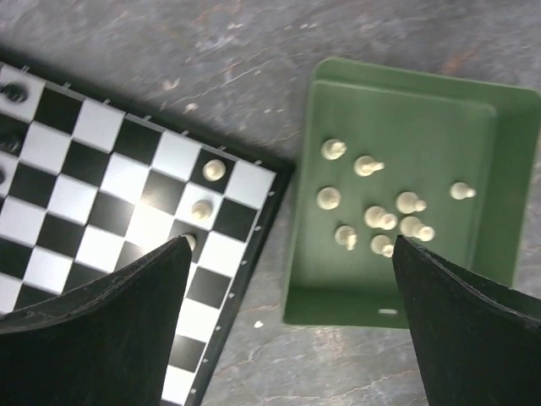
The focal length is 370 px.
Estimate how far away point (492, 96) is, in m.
0.302
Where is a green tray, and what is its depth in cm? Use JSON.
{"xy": [450, 128], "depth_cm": 32.9}
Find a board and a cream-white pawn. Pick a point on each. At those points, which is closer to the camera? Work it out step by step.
Board: pixel (99, 162), depth: about 29.1 cm
Cream-white pawn: pixel (380, 219), depth: about 32.6 cm
Comparison: 29.1 < 32.6
Answer: board
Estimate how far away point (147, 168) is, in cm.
29.5
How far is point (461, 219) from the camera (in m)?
0.341
